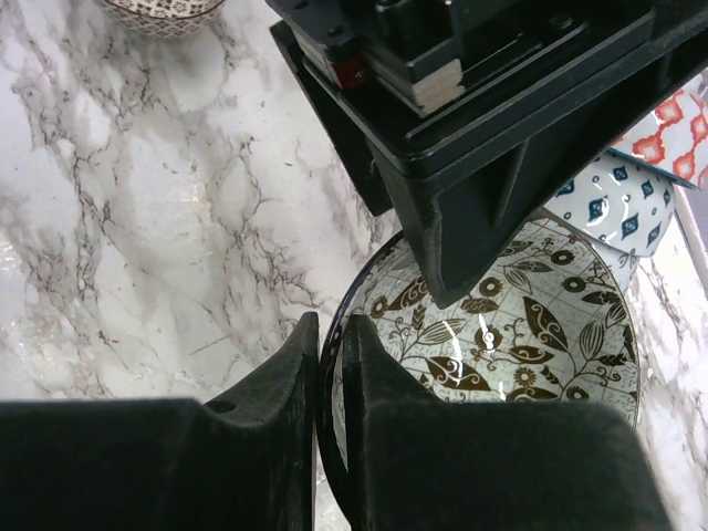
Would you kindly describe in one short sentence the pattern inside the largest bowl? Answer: It has brown flowers and leaves on a pale background.
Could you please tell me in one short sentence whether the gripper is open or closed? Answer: The gripper is nearly closed, with the rim of a bowl between its fingers.
Looking at this photo, what's the depth of the blue-and-white bowl at 625,204? Round it. Answer: 25 cm
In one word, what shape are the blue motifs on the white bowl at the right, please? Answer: Diamond
